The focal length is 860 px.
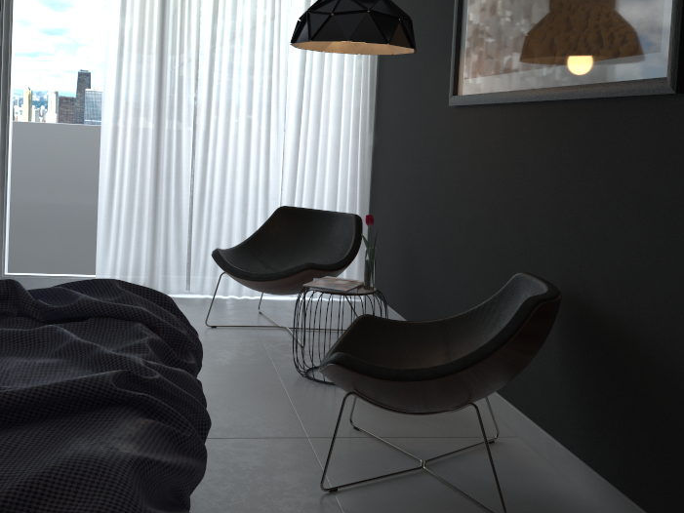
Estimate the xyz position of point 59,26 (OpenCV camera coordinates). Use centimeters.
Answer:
(-187, -152, 552)

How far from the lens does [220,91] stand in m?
5.68

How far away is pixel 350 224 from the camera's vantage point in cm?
515

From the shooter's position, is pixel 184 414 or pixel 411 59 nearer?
pixel 184 414

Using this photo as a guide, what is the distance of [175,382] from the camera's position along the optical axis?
228 centimetres

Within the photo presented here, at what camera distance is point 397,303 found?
5291mm

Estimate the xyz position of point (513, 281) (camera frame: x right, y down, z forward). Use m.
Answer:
(0.64, 0.09, 3.28)

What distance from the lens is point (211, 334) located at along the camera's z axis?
4.87 meters

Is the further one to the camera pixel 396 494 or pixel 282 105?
pixel 282 105

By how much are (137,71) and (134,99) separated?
188mm

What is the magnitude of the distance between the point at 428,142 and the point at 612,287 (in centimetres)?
206

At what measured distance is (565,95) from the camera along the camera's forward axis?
311cm

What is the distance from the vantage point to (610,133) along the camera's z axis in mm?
2878

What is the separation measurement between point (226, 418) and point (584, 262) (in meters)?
1.52

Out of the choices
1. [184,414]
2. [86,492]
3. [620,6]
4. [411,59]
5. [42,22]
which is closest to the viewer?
[86,492]

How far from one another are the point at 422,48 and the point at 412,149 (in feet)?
1.94

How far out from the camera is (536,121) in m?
3.43

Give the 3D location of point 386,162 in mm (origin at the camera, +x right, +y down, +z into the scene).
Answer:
(292, -613, 5600)

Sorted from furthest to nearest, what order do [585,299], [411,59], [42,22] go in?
[42,22]
[411,59]
[585,299]

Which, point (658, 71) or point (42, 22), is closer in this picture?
point (658, 71)

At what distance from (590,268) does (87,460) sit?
6.30 feet

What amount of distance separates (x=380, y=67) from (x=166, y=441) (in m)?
4.29

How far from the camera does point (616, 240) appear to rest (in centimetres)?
284
